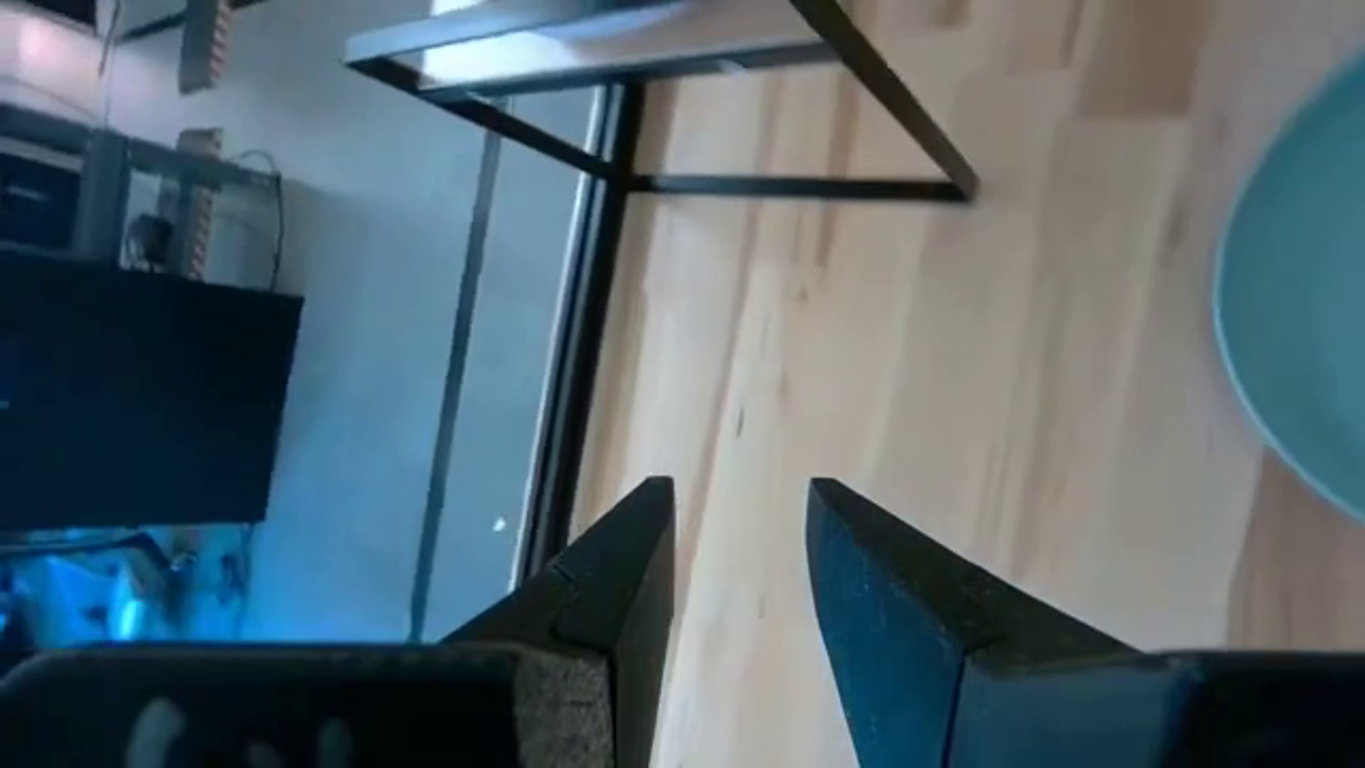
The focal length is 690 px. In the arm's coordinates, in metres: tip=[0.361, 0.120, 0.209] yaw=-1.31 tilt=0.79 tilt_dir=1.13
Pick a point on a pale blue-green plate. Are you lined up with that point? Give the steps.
Pale blue-green plate: pixel (1291, 254)
Where the gripper would land if it went straight down: (1042, 490)
Error right in the image ≈ 0.083 m
Error up in the image ≈ 0.080 m
Image right, in the arm's axes = (cos(yaw), sin(yaw)) = (cos(-1.31), sin(-1.31)) = (0.258, -0.966)
Image up, in the arm's axes = (-sin(yaw), cos(yaw)) = (0.966, 0.258)
Move = error right * image right + error up * image up = 0.083 * (0.258, -0.966) + 0.080 * (0.966, 0.258) = (0.099, -0.060) m
New position = tip + move = (0.361, 0.120) + (0.099, -0.060) = (0.460, 0.060) m
Distance to move = sqrt(0.099^2 + (-0.060)^2) = 0.116 m
Lined up (within 0.02 m)? 0.116 >= 0.02, so no
